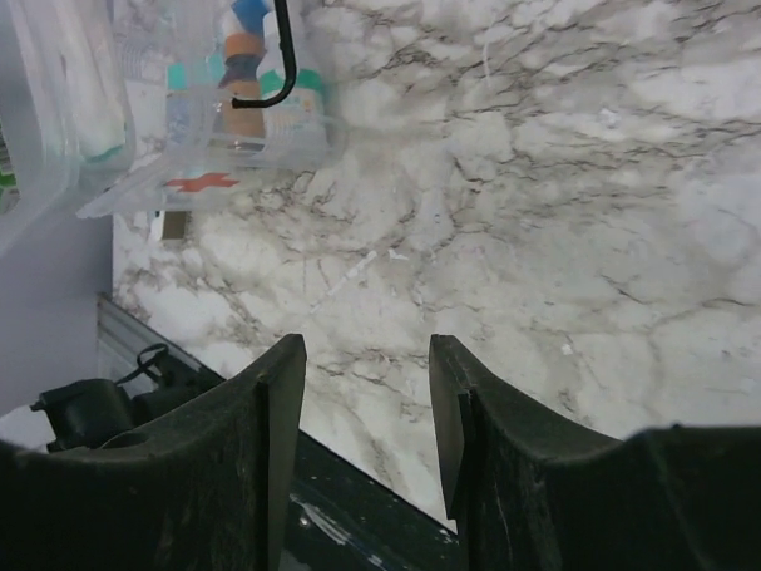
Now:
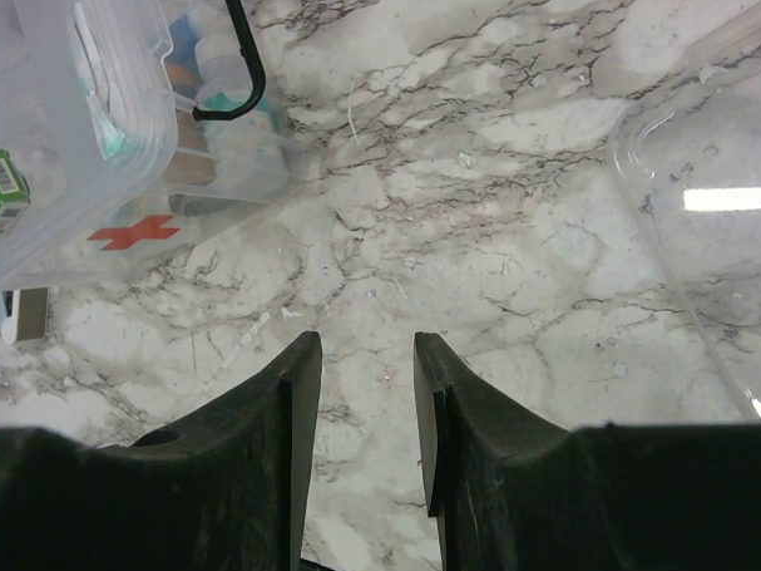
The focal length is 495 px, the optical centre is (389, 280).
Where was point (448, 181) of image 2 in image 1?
[583, 140]
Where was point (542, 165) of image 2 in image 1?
[702, 133]
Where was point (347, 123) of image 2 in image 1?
[481, 62]
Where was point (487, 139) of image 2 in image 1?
[639, 96]
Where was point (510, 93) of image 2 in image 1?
[681, 41]
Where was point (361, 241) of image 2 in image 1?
[478, 193]
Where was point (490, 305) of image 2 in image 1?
[607, 285]
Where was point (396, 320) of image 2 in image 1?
[501, 282]
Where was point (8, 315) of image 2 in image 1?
[156, 216]
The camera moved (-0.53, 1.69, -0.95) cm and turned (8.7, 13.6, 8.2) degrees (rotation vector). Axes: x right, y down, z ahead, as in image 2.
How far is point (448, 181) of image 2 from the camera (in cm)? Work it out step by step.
Match in image 1: (583, 140)
Lens distortion: small
Without the rotation = (583, 140) rotated by (-8.7, -13.6, -8.2) degrees = (439, 208)
Disparity in y = 208 - 181 = 27 px
Pixels from centre = 208 - 280 = -72 px
Depth = (focal length * move down - pixels from centre * move ahead) / disparity = (495 * 1.69 - (-72) * (-0.95)) / 27 = (836.55 - 68.4) / 27 = 768.15 / 27 = 28.4 cm
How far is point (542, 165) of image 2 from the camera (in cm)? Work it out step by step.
Match in image 1: (702, 133)
Lens distortion: small
Without the rotation = (702, 133) rotated by (-8.7, -13.6, -8.2) degrees = (534, 193)
Disparity in y = 193 - 165 = 28 px
Pixels from centre = 193 - 280 = -87 px
Depth = (focal length * move down - pixels from centre * move ahead) / disparity = (495 * 1.69 - (-87) * (-0.95)) / 28 = (836.55 - 82.65) / 28 = 753.9 / 28 = 26.9 cm
